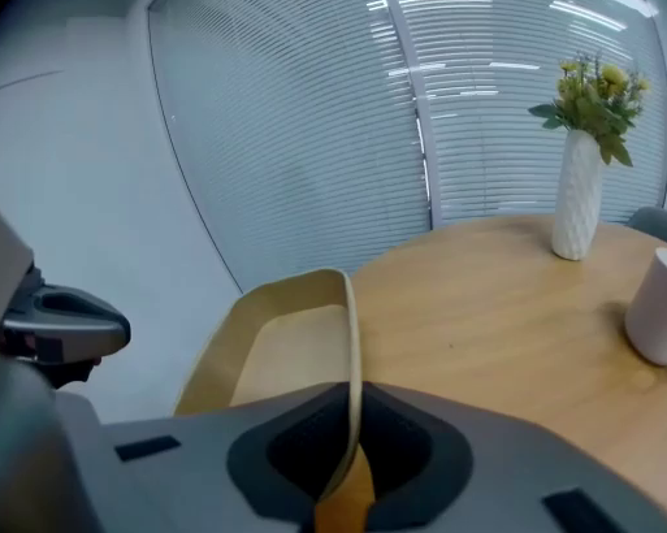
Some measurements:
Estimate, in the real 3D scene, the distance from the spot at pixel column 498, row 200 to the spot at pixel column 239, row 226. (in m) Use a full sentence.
The segment joining the spot at pixel column 498, row 200 and the spot at pixel column 239, row 226 has a length of 1.076m.
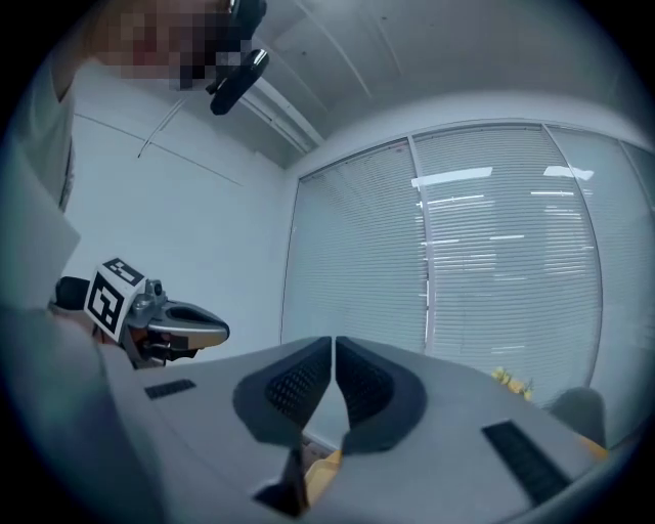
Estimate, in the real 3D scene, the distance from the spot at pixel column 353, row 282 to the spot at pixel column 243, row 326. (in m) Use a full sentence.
The segment joining the spot at pixel column 353, row 282 and the spot at pixel column 243, row 326 has a length of 0.976m.
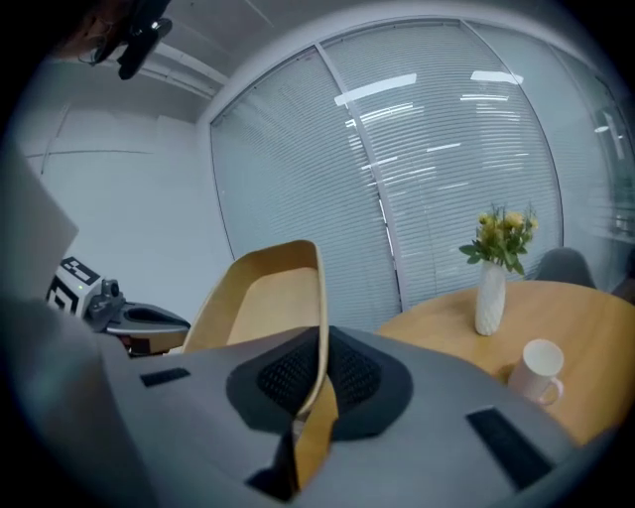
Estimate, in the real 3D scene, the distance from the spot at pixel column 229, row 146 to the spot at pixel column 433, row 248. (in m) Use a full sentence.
The segment joining the spot at pixel column 229, row 146 and the spot at pixel column 433, row 248 has a length of 1.476m.
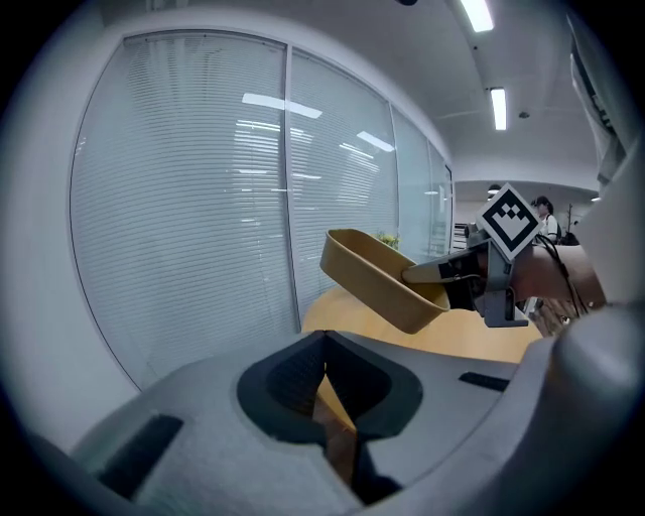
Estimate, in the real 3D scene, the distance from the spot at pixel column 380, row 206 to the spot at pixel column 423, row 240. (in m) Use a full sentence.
The segment joining the spot at pixel column 380, row 206 and the spot at pixel column 423, row 240 has a length of 1.165m.
